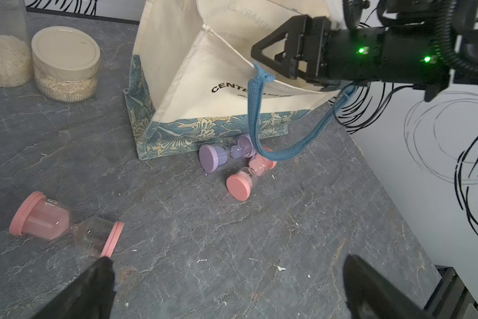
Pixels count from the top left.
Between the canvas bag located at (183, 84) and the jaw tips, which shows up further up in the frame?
In the frame, the canvas bag located at (183, 84) appears further up.
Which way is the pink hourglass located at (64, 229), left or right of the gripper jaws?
The answer is left.
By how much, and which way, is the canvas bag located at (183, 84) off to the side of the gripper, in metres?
0.050 metres to the left or so.
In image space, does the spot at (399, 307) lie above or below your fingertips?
In the photo, the spot at (399, 307) is below the fingertips.
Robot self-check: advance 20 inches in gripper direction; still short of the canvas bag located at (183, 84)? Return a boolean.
false
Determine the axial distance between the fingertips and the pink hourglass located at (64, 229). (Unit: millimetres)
133 millimetres along the approach axis.
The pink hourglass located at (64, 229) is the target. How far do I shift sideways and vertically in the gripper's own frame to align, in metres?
Shift 0.183 metres to the left and 0.134 metres down.
